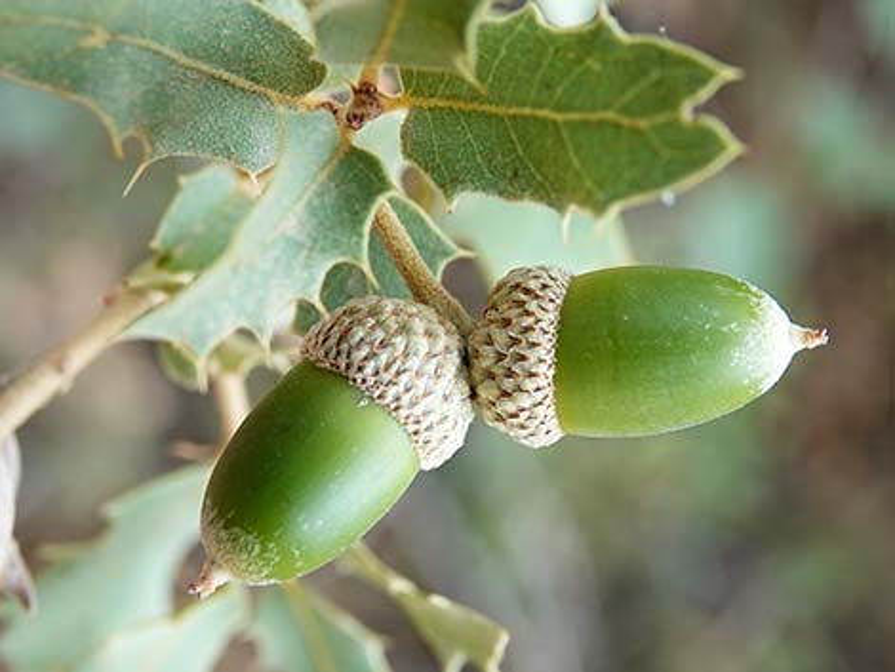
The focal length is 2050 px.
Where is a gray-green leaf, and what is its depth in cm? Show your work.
Position in the image: (277, 240)
Endpoints: (178, 343), (362, 151)
Span in the image = sqrt((362 - 178)**2 + (343 - 151)**2) = 266 px
Actual span ~ 1.9 cm
Depth = focal length * actual span / span in the image = 2050 * 1.9 / 266 = 14.6 cm
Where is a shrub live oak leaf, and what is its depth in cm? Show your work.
Position in the image: (568, 115)
Endpoints: (393, 103), (713, 118)
Span in the image = sqrt((713 - 393)**2 + (118 - 103)**2) = 320 px
Actual span ~ 2.2 cm
Depth = focal length * actual span / span in the image = 2050 * 2.2 / 320 = 14.1 cm
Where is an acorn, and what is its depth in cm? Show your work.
Position in the image: (625, 351)
Endpoints: (473, 362), (823, 336)
Span in the image = sqrt((823 - 473)**2 + (362 - 336)**2) = 351 px
Actual span ~ 2.5 cm
Depth = focal length * actual span / span in the image = 2050 * 2.5 / 351 = 14.6 cm
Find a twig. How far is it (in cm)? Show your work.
Position in the image: (417, 269)
Endpoints: (376, 214), (467, 334)
Span in the image = sqrt((467 - 376)**2 + (334 - 214)**2) = 151 px
Actual span ~ 1.1 cm
Depth = focal length * actual span / span in the image = 2050 * 1.1 / 151 = 14.9 cm
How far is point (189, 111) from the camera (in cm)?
14.1
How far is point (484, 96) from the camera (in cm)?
14.4
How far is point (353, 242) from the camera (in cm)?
14.8
